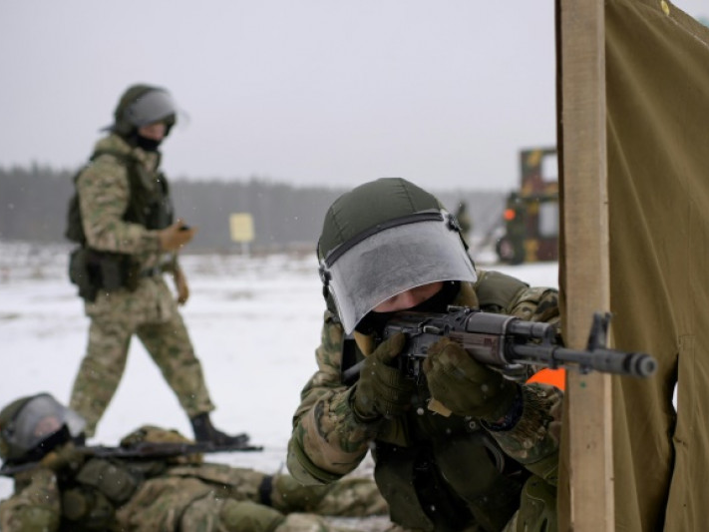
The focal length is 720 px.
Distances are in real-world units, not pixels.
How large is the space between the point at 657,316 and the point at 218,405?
4.51m

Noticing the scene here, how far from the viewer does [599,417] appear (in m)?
1.31

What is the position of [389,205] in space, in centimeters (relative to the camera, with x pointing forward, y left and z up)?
(203, -10, 17)

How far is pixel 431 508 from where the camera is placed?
214 centimetres

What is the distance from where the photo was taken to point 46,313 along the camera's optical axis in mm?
12509

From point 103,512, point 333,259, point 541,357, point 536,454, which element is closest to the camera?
point 541,357

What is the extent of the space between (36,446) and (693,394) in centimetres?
280

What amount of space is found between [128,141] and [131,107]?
21 centimetres

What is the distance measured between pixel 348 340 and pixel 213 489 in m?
1.47

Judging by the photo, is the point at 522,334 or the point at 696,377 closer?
the point at 522,334

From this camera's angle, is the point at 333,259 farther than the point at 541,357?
Yes

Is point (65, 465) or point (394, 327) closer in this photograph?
point (394, 327)

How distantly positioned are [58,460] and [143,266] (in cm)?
145

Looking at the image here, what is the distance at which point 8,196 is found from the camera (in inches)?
2608

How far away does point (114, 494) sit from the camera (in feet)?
10.5

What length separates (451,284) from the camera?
1974 mm

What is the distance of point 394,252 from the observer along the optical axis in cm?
192

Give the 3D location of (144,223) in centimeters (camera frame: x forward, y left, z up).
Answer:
(454, 132, 27)

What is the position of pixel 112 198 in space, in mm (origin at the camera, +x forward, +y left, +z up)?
(4257, 1427, 399)

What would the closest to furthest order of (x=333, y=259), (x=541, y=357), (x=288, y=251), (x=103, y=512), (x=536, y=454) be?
1. (x=541, y=357)
2. (x=536, y=454)
3. (x=333, y=259)
4. (x=103, y=512)
5. (x=288, y=251)

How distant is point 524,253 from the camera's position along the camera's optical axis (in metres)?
13.6

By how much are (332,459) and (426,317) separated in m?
0.60

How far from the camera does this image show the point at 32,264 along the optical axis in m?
38.5
